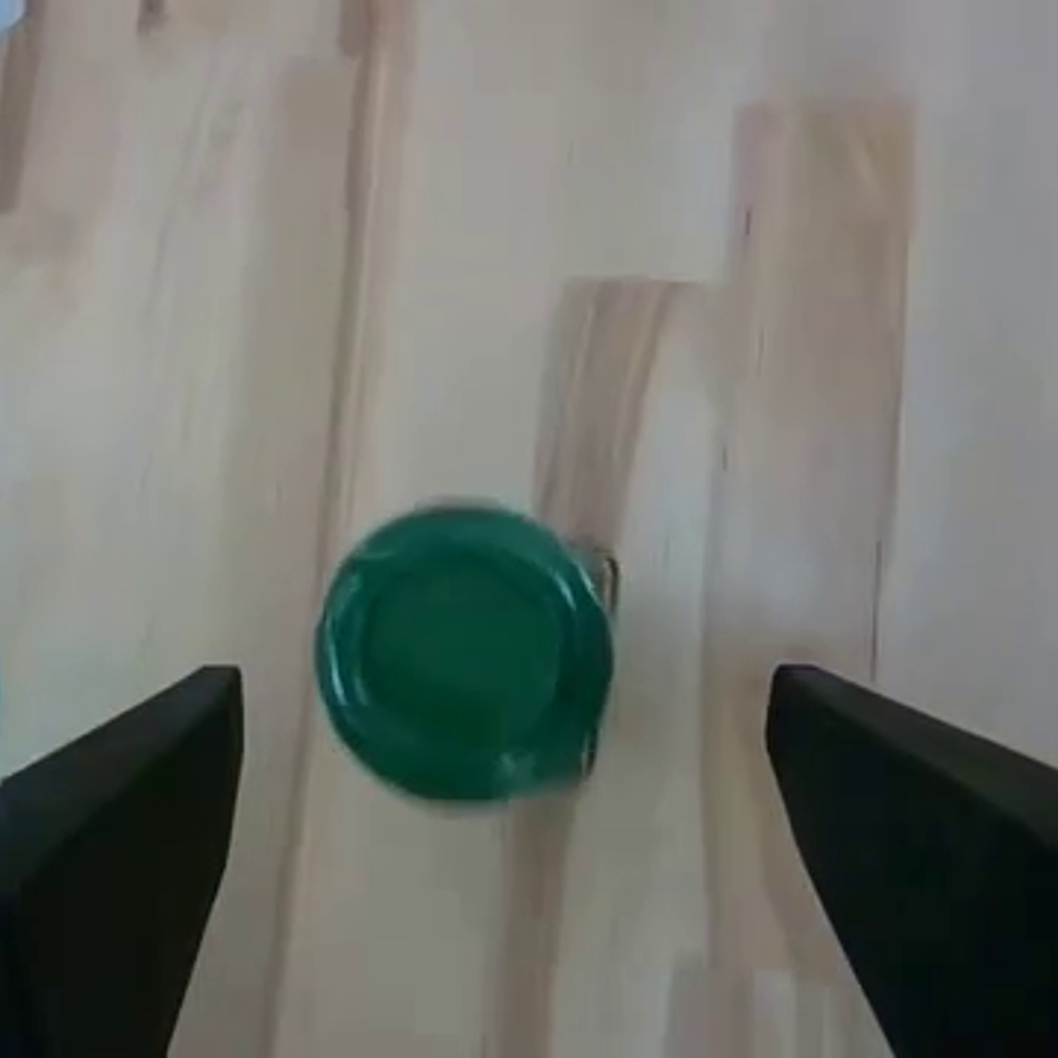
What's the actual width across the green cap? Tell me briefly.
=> About 45 mm across.
